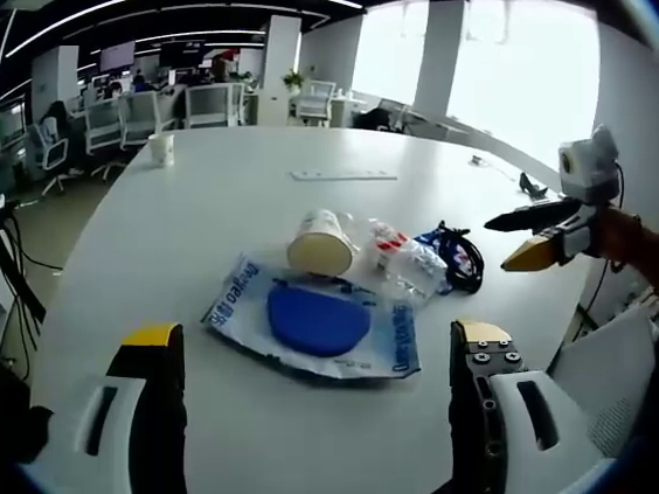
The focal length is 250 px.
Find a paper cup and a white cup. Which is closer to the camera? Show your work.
Paper cup: at (320, 249), depth ≈ 28.0 cm
White cup: at (161, 143), depth ≈ 51.3 cm
Comparison: 28.0 < 51.3
Closer to the camera: paper cup
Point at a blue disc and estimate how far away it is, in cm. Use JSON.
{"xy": [320, 325], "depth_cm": 23.1}
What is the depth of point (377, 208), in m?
0.48
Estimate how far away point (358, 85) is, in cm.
391.6
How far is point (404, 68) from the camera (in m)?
2.90
